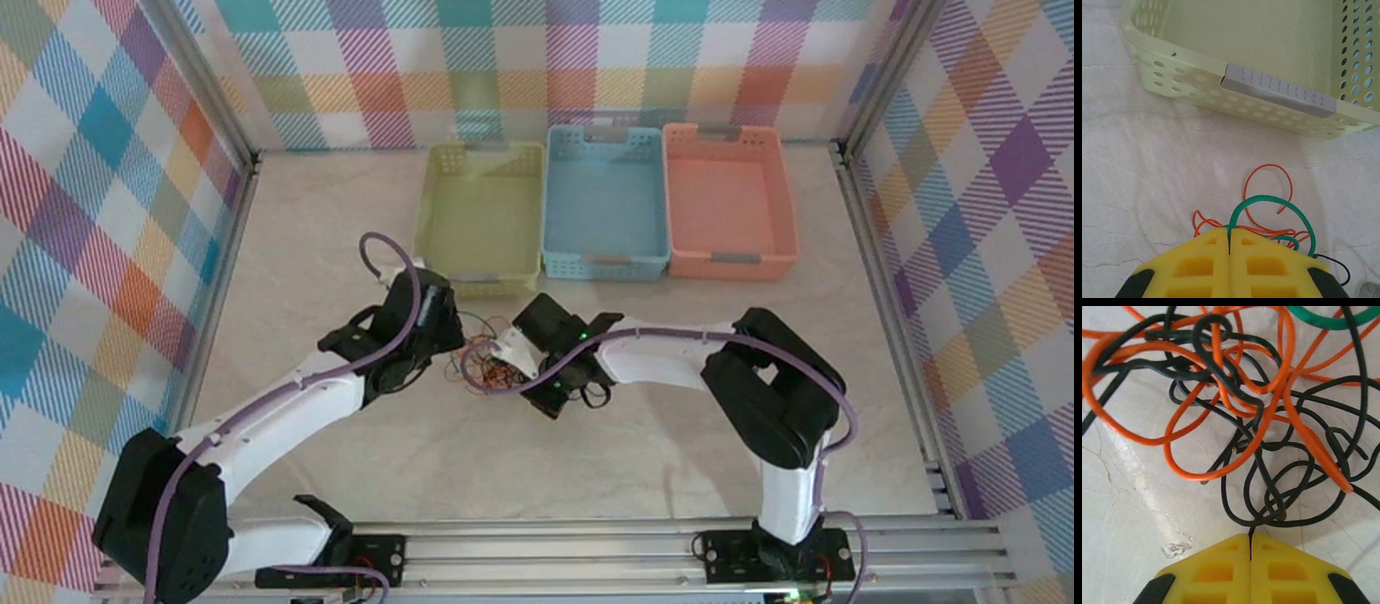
[INFO] estimated depth of the point at (1315, 474) (m): 0.090
[INFO] camera range to the point at (1372, 399) (m): 0.086
[INFO] the point at (1298, 544) camera range (m): 0.091
